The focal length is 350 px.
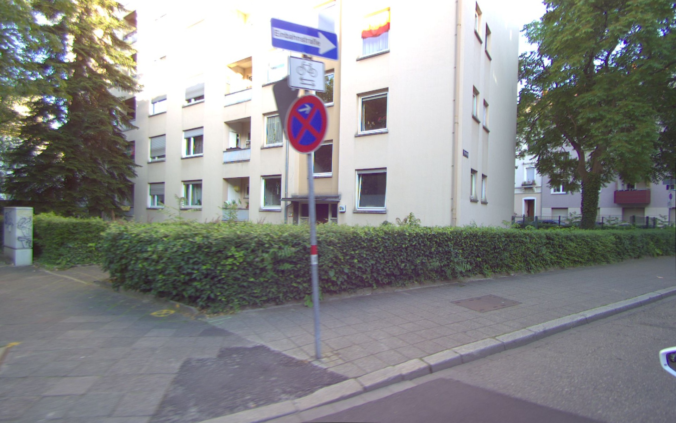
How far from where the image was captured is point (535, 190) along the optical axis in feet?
126

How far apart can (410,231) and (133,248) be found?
4.92 m

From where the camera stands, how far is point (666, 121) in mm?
15036

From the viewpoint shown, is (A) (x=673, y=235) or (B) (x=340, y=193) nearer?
(B) (x=340, y=193)

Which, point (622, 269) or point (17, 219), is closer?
point (17, 219)

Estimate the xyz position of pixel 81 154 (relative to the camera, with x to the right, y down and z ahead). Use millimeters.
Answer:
(-13143, -2883, 17551)

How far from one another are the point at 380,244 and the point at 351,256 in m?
0.67

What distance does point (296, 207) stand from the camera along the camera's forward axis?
1508 cm

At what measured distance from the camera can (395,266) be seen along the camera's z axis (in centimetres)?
684

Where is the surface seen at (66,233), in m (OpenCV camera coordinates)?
(-6.71, 0.44, 8.49)

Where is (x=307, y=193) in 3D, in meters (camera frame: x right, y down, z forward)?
(-1.39, -0.84, 14.74)

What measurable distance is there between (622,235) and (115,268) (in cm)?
1603

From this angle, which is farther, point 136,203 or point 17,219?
point 136,203

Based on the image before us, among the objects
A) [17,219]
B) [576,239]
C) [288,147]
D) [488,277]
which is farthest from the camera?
[576,239]

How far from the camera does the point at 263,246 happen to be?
528cm

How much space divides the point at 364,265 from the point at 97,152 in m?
18.1

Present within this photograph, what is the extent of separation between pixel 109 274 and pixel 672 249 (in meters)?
22.4

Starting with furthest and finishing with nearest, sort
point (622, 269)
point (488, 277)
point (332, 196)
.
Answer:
point (332, 196)
point (622, 269)
point (488, 277)

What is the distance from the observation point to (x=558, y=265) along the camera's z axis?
1013cm

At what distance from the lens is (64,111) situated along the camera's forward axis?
19.5 meters

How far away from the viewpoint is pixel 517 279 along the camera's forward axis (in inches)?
309

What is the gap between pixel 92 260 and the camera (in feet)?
29.1

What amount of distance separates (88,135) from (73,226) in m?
12.8
